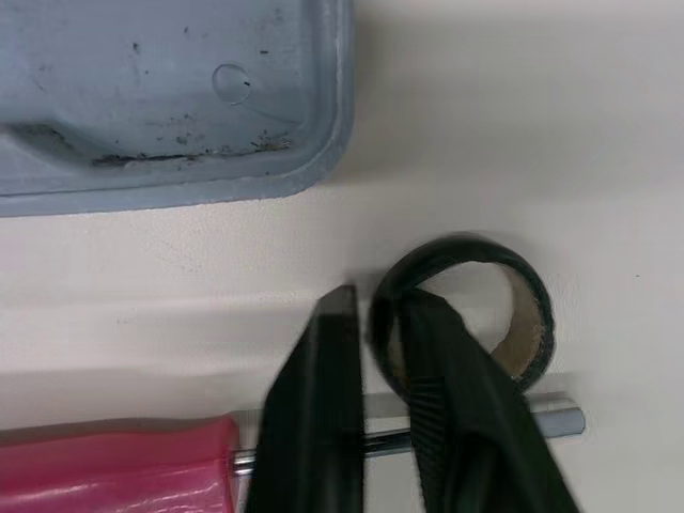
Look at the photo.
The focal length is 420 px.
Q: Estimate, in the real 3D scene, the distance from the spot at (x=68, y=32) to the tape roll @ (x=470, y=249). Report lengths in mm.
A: Estimated: 89 millimetres.
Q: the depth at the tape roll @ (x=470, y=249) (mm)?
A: Roughly 93 millimetres from the viewpoint.
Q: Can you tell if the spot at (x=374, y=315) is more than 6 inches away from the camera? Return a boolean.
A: False
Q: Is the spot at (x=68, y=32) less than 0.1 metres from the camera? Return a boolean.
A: True
